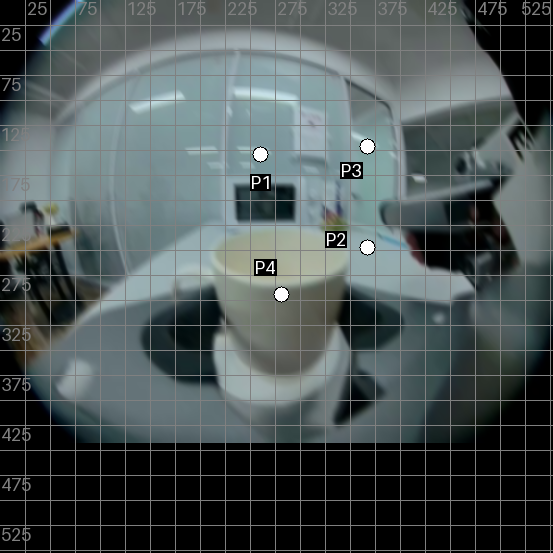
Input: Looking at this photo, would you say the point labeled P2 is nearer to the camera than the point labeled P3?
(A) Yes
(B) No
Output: A
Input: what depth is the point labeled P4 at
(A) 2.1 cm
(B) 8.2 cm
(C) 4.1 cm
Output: C
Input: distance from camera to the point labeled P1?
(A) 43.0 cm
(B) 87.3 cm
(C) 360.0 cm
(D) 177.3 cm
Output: B
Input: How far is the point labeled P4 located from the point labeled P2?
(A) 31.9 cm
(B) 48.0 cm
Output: B
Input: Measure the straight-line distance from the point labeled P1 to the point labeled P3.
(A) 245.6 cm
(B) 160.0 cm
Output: B
